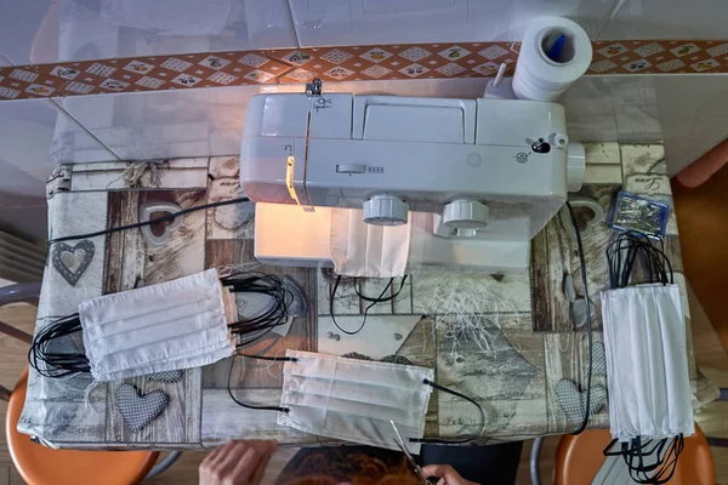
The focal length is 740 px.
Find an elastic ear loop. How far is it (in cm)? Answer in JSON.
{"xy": [453, 439], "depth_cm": 90.9}
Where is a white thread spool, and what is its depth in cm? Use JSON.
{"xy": [546, 68], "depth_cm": 71.6}
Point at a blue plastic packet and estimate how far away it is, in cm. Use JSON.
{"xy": [640, 215], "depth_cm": 93.5}
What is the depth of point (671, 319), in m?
0.893
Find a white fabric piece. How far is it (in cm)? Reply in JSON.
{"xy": [647, 363], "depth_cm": 88.3}
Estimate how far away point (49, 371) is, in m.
0.921
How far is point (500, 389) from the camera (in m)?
0.906
